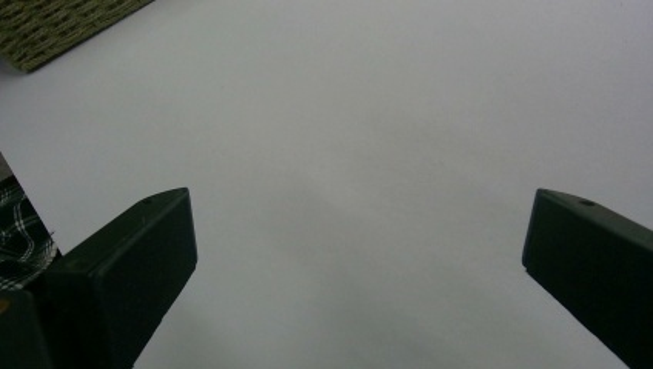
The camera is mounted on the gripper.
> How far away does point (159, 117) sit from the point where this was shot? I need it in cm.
It's about 27.6 cm away.
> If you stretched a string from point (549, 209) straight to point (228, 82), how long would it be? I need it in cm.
Roughly 26.3 cm.
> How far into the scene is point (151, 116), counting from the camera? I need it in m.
Around 0.278 m.
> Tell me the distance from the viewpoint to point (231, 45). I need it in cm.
Somewhere near 31.5 cm.
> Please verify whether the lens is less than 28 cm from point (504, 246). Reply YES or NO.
YES
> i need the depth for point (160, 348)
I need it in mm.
Close to 178 mm.
